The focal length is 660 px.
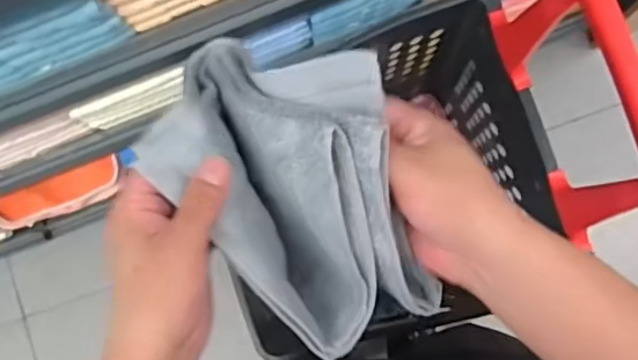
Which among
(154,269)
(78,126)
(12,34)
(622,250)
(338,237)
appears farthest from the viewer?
(622,250)

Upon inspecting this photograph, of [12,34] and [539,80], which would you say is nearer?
[12,34]

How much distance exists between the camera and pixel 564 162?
1586mm

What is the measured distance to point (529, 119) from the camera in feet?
2.715

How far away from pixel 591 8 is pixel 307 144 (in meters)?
0.367

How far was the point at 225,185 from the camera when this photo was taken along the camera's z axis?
15.05 inches

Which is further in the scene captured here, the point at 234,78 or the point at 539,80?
the point at 539,80

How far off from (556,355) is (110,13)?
1.949 ft

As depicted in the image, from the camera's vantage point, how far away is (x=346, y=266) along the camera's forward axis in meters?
0.419

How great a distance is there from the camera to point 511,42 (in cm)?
81.2

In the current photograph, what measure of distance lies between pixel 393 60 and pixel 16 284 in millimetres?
1232

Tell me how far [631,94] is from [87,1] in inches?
21.56

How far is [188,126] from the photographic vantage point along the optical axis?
0.381 metres

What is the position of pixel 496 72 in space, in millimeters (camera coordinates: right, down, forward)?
(240, -146, 893)

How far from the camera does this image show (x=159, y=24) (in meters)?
0.812

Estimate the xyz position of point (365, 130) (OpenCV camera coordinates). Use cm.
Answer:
(2.5, -2.7, 35.6)

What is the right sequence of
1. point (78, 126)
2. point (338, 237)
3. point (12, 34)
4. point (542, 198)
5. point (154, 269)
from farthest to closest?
point (78, 126) → point (542, 198) → point (12, 34) → point (338, 237) → point (154, 269)

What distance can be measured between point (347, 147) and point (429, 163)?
1.97 inches

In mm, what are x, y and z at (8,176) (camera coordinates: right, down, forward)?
(-557, -6, 1199)

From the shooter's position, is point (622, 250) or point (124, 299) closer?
point (124, 299)

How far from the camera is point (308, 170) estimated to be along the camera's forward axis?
377 mm

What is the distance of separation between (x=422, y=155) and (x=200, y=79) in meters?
0.163

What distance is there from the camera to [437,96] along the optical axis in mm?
1245
